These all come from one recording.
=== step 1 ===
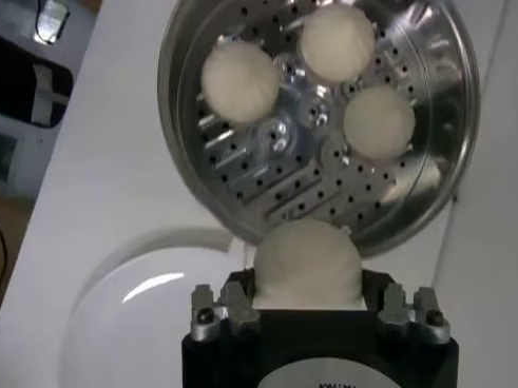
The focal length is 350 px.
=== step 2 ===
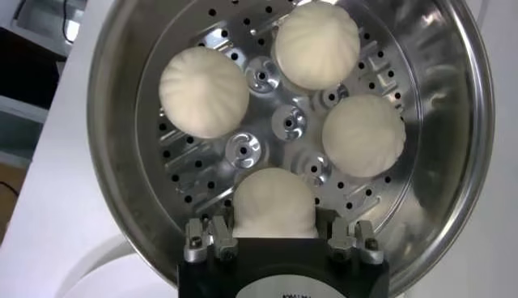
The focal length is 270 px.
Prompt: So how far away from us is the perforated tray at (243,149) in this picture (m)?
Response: Roughly 0.255 m.

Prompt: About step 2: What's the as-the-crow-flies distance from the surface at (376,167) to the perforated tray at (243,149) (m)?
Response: Roughly 0.122 m.

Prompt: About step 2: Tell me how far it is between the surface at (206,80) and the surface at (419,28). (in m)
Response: Roughly 0.195 m.

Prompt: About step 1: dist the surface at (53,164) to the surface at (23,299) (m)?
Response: Roughly 0.184 m.

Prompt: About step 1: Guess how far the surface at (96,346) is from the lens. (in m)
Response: Roughly 0.476 m.

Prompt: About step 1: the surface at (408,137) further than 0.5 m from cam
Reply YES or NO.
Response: NO.

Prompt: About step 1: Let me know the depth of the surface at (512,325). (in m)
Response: Roughly 0.436 m.

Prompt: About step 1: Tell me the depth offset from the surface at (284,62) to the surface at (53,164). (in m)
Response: Roughly 0.124 m.

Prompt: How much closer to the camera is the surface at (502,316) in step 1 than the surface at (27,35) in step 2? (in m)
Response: 0.273 m.

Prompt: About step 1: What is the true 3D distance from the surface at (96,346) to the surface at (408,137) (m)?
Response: Roughly 0.471 m.

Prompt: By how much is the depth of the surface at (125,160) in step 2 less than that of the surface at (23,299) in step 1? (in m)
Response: 0.281 m.

